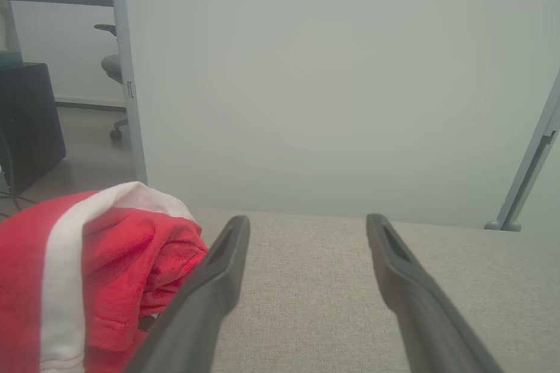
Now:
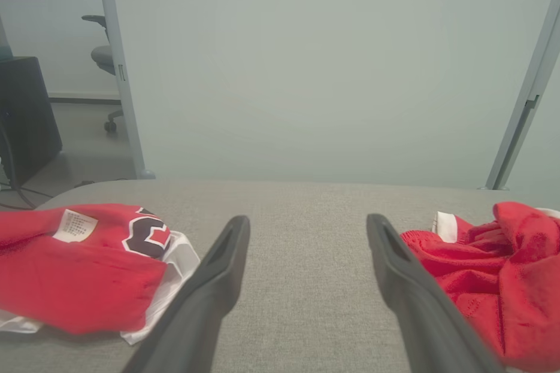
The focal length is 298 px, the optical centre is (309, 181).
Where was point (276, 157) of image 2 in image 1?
[283, 181]
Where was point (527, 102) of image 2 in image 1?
[543, 137]
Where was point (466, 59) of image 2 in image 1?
[483, 90]
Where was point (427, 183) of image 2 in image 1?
[438, 214]
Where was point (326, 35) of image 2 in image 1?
[341, 60]
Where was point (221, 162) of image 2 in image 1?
[226, 184]
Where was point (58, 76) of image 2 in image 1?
[68, 83]
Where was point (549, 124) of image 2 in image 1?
out of view
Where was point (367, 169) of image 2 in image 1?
[377, 197]
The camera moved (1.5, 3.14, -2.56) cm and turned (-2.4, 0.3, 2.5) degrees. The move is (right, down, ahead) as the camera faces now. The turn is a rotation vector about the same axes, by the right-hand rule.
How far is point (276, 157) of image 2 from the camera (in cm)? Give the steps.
In image 1: (283, 181)
Lens distortion: small
Corrected for the turn = (283, 181) rotated by (2.4, -0.3, -2.5) degrees = (281, 170)
Disparity in y = 170 - 157 = 13 px
Pixels from centre = 170 - 181 = -11 px
Depth = (focal length * move down - pixels from centre * move ahead) / disparity = (298 * 3.14 - (-11) * (-2.56)) / 13 = (935.72 - 28.16) / 13 = 907.56 / 13 = 69.8 cm
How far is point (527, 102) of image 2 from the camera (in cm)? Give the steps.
In image 1: (543, 137)
Lens distortion: too large to triangulate
Depth by eye: about 72.0 cm
